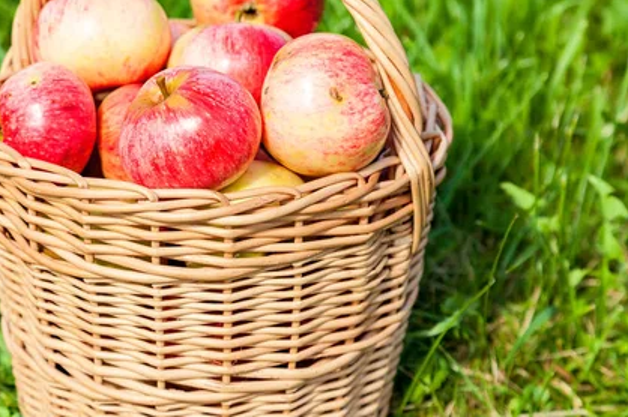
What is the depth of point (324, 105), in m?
1.134
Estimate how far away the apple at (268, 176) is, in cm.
115.1
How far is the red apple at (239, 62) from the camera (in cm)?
119.3
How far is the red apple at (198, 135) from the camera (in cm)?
112.5
